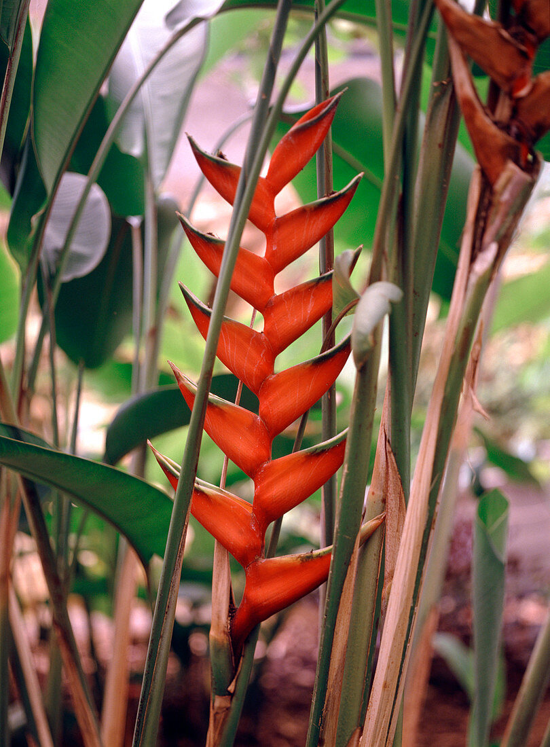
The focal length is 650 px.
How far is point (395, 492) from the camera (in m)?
0.540
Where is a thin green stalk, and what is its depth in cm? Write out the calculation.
Pixel: (195, 418)
Edges: (138, 742), (284, 0)
Size in pixels = √((284 - 138)² + (742 - 0)²) = 756 px
Physical size ≈ 62.7 cm
Distance from the camera = focal length · physical size / size in pixels = 650 · 62.7 / 756 = 53.9 cm
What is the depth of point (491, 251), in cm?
47.6
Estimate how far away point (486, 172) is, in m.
0.480
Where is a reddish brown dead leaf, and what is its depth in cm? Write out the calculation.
Pixel: (482, 123)
Edges: (449, 39), (502, 172)
Size in pixels = √((502 - 449)² + (172 - 39)²) = 143 px
Physical size ≈ 10.2 cm
Distance from the camera = focal length · physical size / size in pixels = 650 · 10.2 / 143 = 46.4 cm
